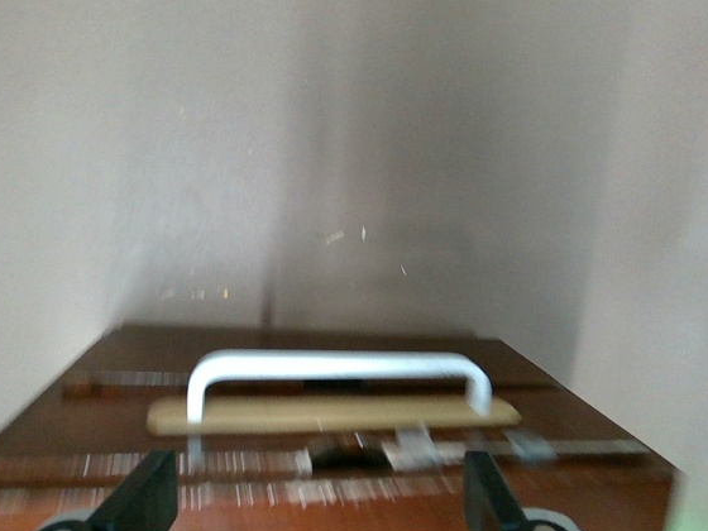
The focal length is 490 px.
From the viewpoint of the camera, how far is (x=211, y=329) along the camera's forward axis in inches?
15.50

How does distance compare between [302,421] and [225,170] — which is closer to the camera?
[302,421]

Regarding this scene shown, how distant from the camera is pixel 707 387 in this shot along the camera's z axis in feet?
1.65

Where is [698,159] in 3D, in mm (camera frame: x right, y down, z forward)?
(318, -98, 453)

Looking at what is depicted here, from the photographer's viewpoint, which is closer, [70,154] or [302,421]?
[302,421]

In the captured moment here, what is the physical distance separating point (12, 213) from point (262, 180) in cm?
18.8

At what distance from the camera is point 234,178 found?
0.39 meters

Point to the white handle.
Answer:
[336, 377]

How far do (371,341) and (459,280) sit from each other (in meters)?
0.10

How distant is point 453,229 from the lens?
0.43m

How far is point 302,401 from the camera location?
267mm

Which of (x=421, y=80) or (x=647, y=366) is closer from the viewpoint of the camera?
(x=421, y=80)

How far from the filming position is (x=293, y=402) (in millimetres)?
265

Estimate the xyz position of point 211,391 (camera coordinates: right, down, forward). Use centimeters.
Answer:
(-7.9, 7.0, 27.1)

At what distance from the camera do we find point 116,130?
0.37m

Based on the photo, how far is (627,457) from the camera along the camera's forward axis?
0.25 meters

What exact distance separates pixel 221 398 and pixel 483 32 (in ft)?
1.13

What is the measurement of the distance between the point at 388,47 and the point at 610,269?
285mm
